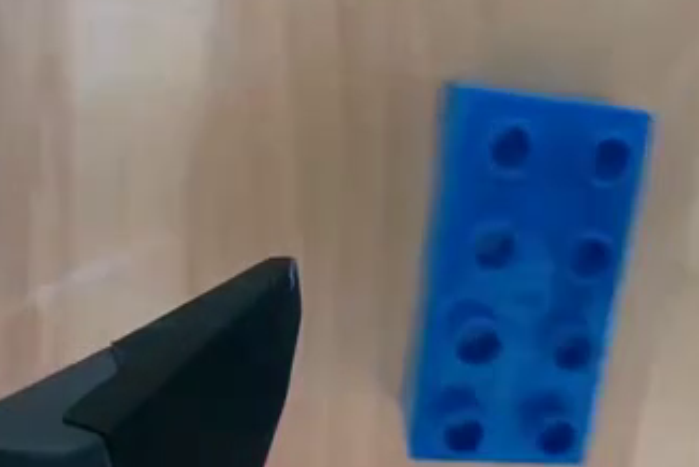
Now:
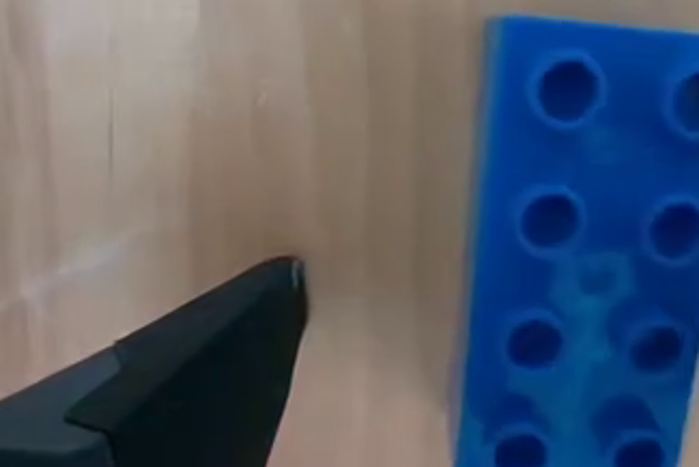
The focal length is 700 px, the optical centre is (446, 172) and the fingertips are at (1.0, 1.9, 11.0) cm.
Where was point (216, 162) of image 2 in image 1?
[213, 190]
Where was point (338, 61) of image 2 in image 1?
[323, 113]
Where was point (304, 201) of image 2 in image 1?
[286, 225]
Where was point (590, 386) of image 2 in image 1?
[520, 380]
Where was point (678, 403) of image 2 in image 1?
[586, 396]
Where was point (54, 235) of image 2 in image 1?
[67, 248]
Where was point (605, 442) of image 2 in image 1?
[531, 425]
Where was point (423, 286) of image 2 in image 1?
[383, 299]
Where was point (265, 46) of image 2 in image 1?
[262, 99]
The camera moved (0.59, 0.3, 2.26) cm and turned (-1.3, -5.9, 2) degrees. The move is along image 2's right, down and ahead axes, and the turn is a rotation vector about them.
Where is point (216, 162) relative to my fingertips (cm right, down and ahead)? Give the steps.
In image 1: (213, 190)
Lens distortion: small
With the camera's turn undone = (213, 190) rotated by (1.3, 5.9, -2) degrees = (291, 180)
Parallax in x = 291 − 216 = 75 px
Pixels from centre = 291 − 446 = -155 px
Depth = (focal length × move right − pixels from centre × move ahead) / parallax = (700 × 0.59 − (-155) × 2.26) / 75 = (413 − (-350.3)) / 75 = 763.3 / 75 = 10.2 cm
Right of the camera = (x − centre x) × depth / focal length = (216 − 446) × 10.2 / 700 = -3.4 cm
Down from the camera = (y − centre y) × depth / focal length = (162 − 172) × 10.2 / 700 = -0.1 cm
From the fingertips = (right, down, depth) − fingertips = (-3.4, -0.1, 10.2) − (1.0, 1.9, 11.0) = (-4.4, -2.0, -0.8) cm
Between the fingers? no
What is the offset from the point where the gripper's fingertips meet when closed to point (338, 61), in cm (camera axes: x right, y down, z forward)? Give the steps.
In image 1: (323, 113)
Lens distortion: small
With the camera's turn undone = (323, 113) rotated by (1.3, 5.9, -2) degrees = (394, 101)
Parallax in x = 394 − 338 = 56 px
Pixels from centre = 394 − 446 = -52 px
Depth = (focal length × move right − pixels from centre × move ahead) / parallax = (700 × 0.59 − (-52) × 2.26) / 56 = (413 − (-117.52)) / 56 = 530.52 / 56 = 9.5 cm
Right of the camera = (x − centre x) × depth / focal length = (338 − 446) × 9.5 / 700 = -1.5 cm
Down from the camera = (y − centre y) × depth / focal length = (61 − 172) × 9.5 / 700 = -1.5 cm
From the fingertips = (right, down, depth) − fingertips = (-1.5, -1.5, 9.5) − (1.0, 1.9, 11.0) = (-2.5, -3.4, -1.5) cm
Between the fingers? no
